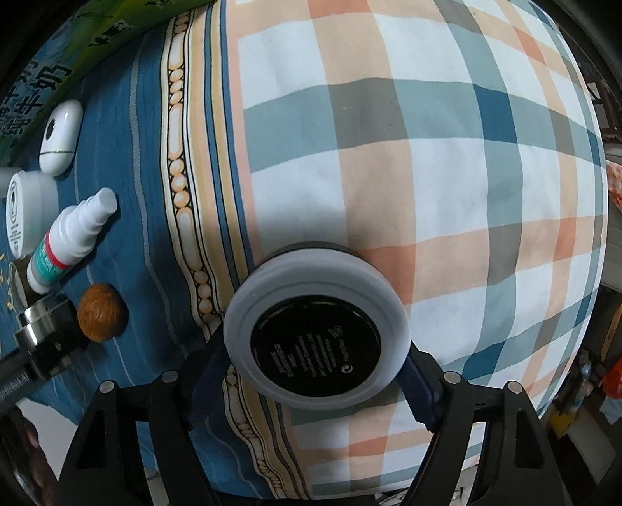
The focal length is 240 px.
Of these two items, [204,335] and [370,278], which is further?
[204,335]

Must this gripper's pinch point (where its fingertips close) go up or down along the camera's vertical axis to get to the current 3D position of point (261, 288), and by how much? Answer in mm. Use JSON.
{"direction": "up", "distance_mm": 29}

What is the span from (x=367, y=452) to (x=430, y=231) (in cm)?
13.4

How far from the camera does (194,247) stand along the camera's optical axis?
8.8 cm

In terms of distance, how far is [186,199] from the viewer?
8.2cm

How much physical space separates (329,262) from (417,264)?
0.136 ft

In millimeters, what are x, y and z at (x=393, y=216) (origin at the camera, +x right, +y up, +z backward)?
(31, 17, -85)

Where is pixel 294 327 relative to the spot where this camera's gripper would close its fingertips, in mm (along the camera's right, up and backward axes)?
(-6, 17, 57)

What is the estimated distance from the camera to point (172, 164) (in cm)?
7.7

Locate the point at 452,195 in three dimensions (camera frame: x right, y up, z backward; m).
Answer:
(0.056, 0.027, -0.080)

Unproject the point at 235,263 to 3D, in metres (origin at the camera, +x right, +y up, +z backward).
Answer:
(-0.029, 0.000, -0.090)

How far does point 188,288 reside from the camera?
0.10 meters

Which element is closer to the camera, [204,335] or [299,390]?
[299,390]

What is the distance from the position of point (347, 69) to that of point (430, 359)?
11.4 centimetres

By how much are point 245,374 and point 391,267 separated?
0.07 m

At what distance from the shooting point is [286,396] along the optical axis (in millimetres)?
82

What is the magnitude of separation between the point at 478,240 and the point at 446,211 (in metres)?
0.02

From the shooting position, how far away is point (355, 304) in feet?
0.23

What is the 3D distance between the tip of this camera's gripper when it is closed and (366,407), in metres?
0.05

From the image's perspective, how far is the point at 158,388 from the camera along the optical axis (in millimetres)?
59

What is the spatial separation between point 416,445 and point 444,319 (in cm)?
9.0

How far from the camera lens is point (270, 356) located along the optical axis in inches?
3.02

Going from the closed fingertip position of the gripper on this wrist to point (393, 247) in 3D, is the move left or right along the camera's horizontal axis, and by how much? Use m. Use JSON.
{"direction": "right", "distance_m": 0.031}

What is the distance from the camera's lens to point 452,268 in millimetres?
88
